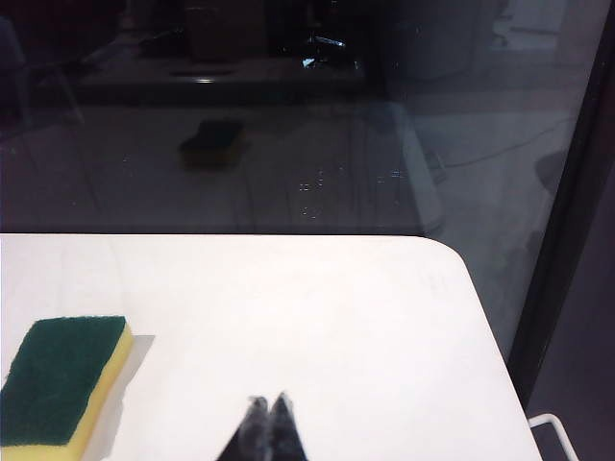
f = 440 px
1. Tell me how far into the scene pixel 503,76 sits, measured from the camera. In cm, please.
40.1 cm.
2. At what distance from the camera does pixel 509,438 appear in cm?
27.3 cm.
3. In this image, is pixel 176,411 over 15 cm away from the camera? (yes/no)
Yes.
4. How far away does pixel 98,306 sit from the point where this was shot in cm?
38.2 cm.
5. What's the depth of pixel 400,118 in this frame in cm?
42.1 cm.
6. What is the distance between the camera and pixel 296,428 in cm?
28.2 cm.
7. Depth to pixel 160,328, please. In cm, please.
35.8 cm.
